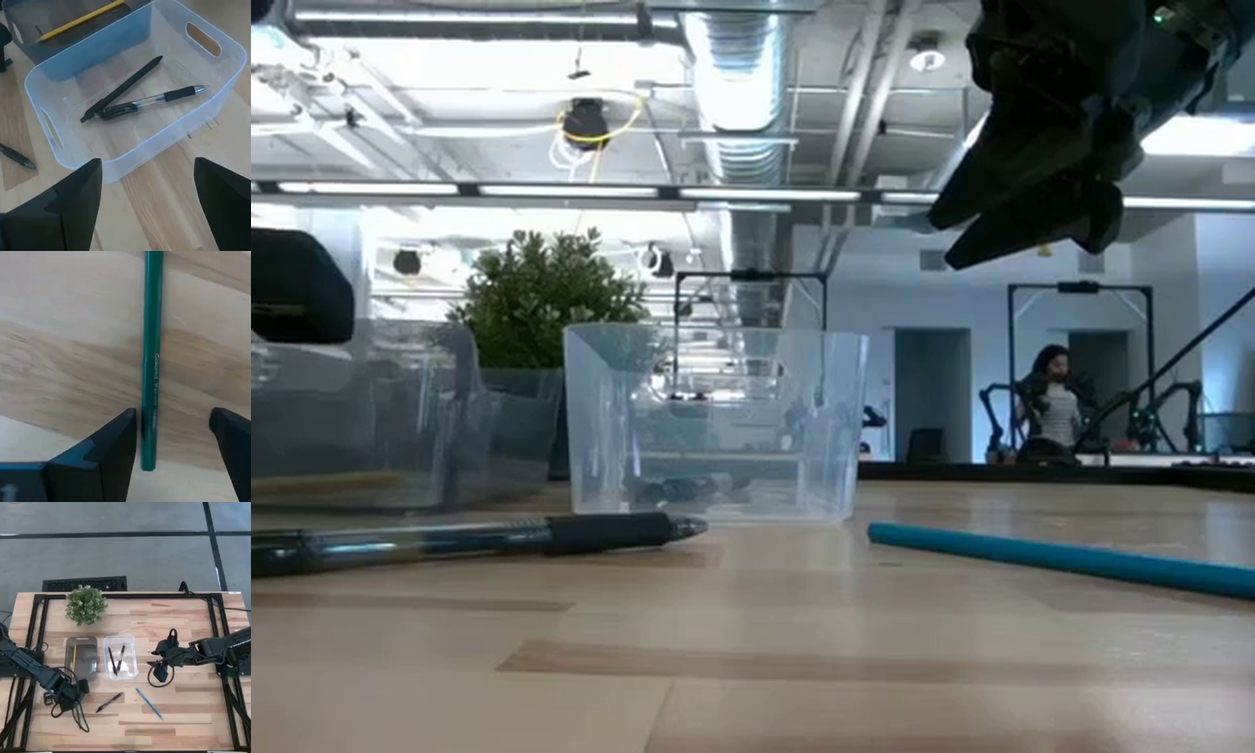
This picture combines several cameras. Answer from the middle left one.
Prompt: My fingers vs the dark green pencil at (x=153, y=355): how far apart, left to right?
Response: Left 0.4 inches.

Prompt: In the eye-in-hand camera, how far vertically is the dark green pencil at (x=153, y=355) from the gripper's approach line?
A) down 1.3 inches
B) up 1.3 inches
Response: B) up 1.3 inches

